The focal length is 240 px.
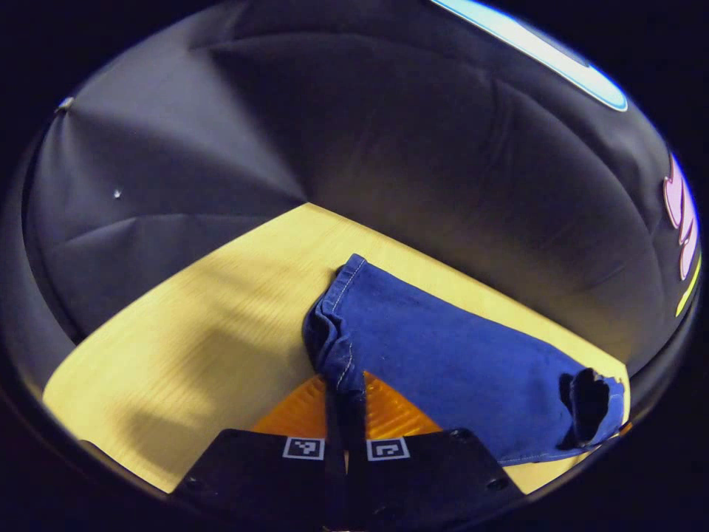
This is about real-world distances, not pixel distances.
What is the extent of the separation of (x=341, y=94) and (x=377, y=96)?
0.036 metres

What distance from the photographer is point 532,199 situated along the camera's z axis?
186mm

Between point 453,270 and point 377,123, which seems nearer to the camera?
point 377,123

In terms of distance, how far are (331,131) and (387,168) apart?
0.247 feet

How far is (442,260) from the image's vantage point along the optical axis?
288mm

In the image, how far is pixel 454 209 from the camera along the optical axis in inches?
9.16

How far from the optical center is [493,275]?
271 millimetres

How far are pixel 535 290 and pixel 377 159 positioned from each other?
28.3 centimetres

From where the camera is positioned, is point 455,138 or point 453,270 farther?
point 453,270

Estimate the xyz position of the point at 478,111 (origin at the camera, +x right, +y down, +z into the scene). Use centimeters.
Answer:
(11.4, -15.9, 14.8)

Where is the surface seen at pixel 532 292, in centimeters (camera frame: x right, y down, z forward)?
(25.1, 4.1, 26.3)

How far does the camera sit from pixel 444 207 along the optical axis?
0.235 metres

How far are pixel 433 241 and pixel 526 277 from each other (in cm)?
14.3

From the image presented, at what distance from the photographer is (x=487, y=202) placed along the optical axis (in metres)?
0.211

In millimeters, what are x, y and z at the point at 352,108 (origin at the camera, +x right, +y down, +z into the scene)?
(0, -176, 186)

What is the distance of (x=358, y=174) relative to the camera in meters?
0.240

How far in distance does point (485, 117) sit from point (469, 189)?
0.088m

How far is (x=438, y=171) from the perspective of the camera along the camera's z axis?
20.8 centimetres

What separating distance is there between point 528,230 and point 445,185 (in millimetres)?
112

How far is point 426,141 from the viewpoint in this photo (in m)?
0.189
